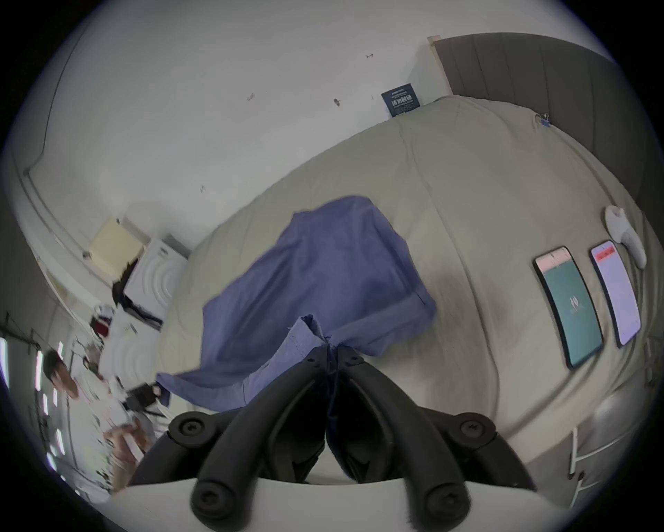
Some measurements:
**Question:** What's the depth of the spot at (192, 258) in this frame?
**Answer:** 1.182 m.

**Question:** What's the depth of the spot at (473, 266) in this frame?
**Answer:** 0.242 m.

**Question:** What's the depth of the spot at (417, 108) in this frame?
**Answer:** 0.700 m.

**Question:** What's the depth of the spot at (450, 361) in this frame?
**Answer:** 0.199 m.

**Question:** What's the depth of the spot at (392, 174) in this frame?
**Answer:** 0.450 m.

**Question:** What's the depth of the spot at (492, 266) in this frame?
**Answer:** 0.224 m.

